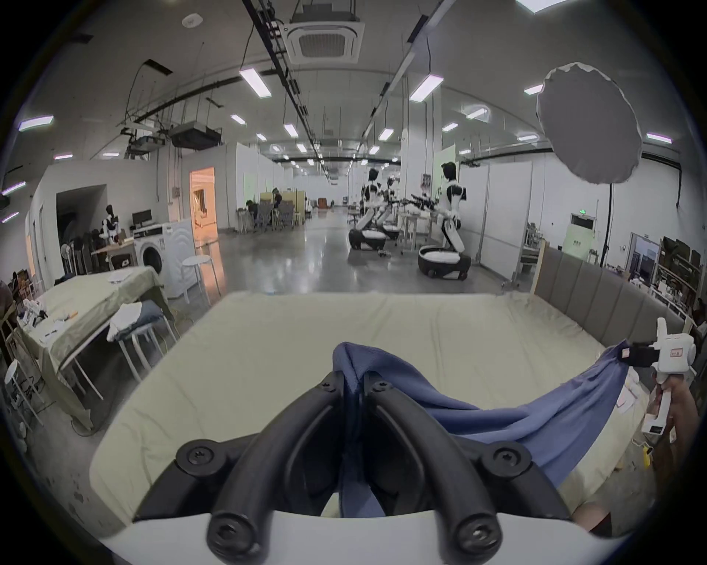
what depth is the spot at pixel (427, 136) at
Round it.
497 cm
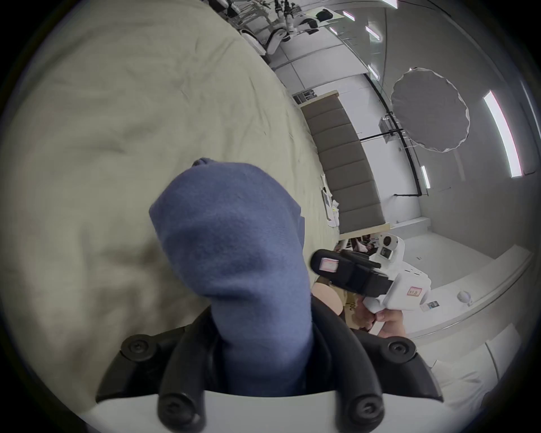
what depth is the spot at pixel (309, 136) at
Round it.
100 cm
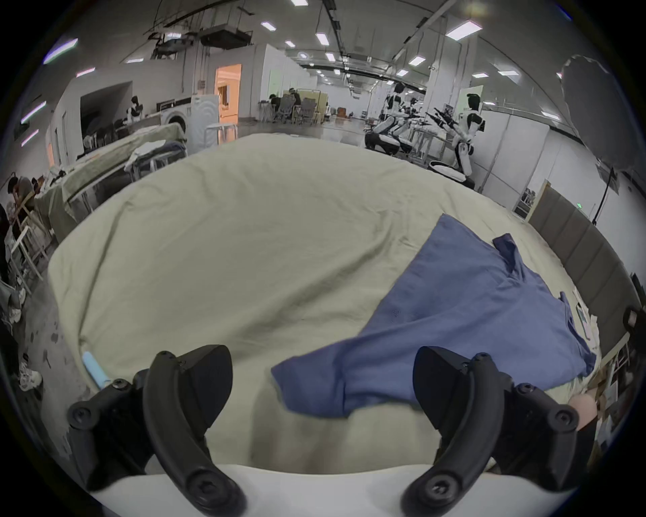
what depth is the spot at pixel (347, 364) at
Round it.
14 cm
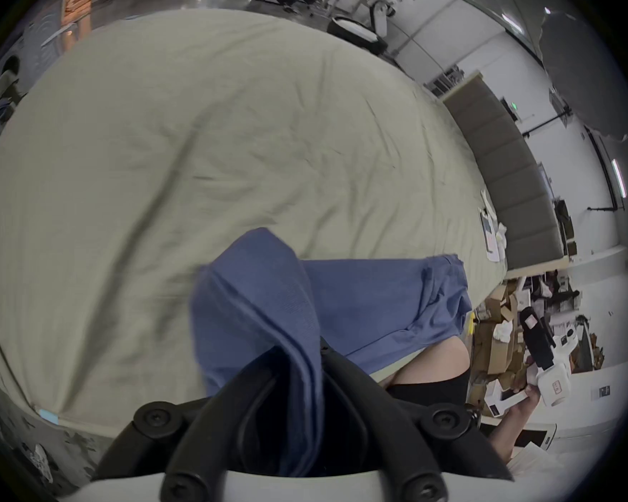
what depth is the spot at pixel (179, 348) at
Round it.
16 cm
